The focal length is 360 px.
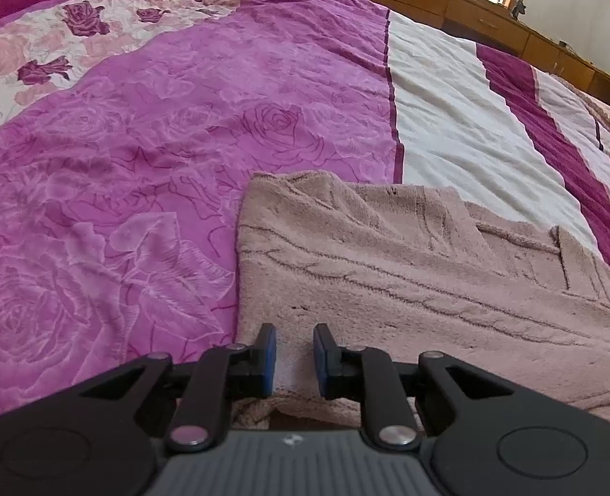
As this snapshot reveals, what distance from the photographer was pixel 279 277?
199 millimetres

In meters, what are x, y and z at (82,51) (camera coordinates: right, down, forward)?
(-0.358, -0.319, 0.428)

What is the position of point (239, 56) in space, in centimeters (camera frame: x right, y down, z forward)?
(-10.1, -30.0, 49.4)

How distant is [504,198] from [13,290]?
456mm

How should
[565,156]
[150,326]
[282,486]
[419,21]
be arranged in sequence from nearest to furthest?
[282,486] < [150,326] < [565,156] < [419,21]

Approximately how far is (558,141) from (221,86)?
2.217 ft

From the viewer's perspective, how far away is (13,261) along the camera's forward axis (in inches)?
6.66

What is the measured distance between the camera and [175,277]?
0.188 m

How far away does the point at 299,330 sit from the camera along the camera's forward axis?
17.1 centimetres

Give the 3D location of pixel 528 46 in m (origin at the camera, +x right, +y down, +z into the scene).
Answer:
(1.581, -1.400, 1.830)

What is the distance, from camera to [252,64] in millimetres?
477

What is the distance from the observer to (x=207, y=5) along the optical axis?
2.790 feet

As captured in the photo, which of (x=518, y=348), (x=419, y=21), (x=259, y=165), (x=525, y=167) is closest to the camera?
(x=518, y=348)

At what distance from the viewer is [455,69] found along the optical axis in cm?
69.6

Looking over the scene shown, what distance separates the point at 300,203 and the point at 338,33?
2.130 feet

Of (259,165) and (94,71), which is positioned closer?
(259,165)

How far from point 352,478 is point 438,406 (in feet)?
0.116

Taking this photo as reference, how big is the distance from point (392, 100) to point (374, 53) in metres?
0.249

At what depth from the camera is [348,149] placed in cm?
35.2

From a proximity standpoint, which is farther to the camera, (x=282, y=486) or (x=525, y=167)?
(x=525, y=167)

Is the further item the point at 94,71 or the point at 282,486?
the point at 94,71

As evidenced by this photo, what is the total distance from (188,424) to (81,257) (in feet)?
0.549

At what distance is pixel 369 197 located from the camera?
290 mm
